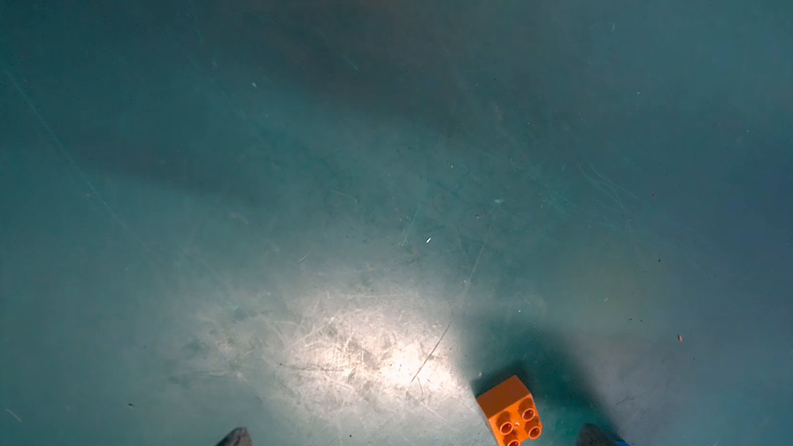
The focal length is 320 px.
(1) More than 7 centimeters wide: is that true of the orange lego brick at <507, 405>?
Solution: No.
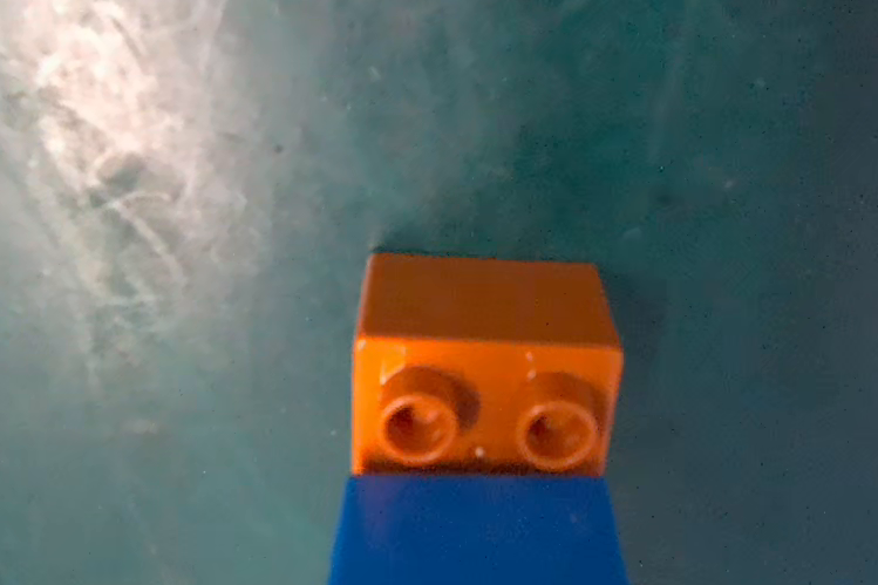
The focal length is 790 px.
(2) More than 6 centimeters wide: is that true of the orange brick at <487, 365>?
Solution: No.
